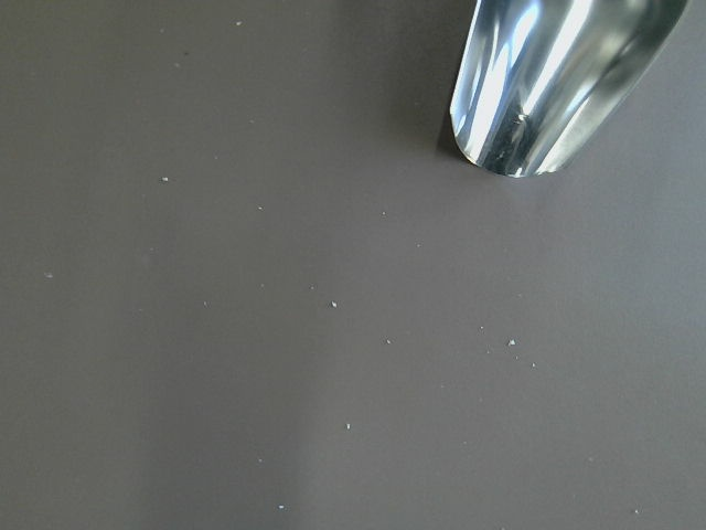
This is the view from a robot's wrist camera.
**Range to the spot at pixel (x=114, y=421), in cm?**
28.9

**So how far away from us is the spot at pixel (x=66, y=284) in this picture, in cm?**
28.7

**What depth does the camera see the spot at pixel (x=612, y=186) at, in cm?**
28.9

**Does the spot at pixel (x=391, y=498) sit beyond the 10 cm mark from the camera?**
yep

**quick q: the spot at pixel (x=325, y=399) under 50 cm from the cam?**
yep

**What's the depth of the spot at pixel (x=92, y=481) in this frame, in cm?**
28.9

